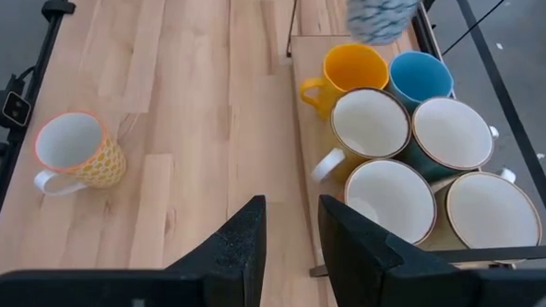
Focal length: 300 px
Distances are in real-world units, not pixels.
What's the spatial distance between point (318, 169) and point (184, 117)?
0.277 m
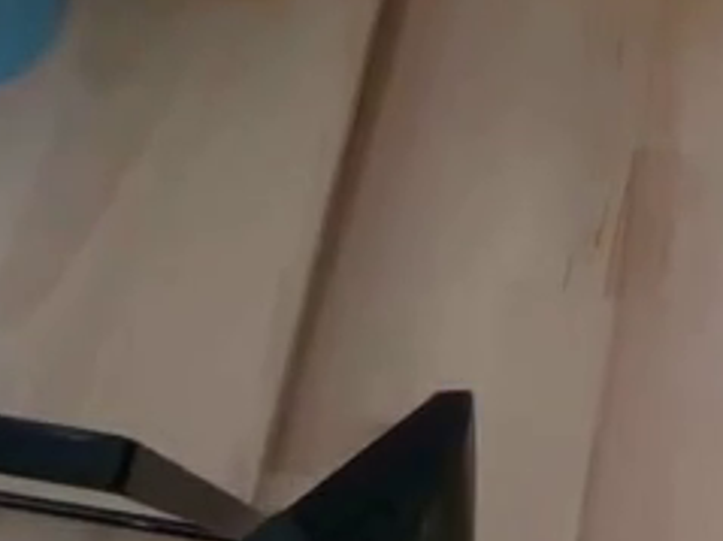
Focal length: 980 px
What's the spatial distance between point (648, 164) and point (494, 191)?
0.068 m
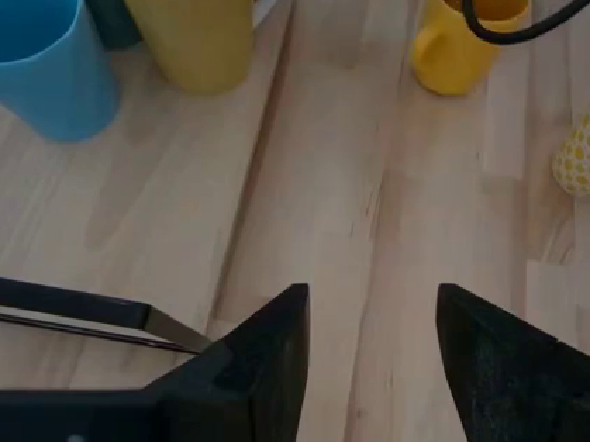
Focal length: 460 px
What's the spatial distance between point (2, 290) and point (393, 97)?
0.369 m
